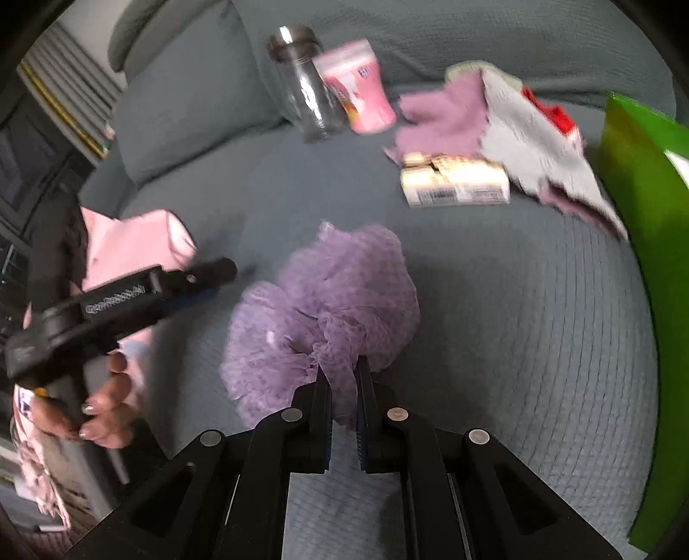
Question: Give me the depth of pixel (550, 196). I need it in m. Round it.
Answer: 0.12 meters

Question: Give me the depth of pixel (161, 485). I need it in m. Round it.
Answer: 0.04 meters

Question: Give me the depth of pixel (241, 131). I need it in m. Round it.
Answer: 0.41 meters

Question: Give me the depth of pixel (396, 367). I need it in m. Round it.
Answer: 0.14 meters

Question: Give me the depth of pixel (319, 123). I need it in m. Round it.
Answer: 0.28 meters

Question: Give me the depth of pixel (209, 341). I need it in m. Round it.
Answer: 0.21 meters

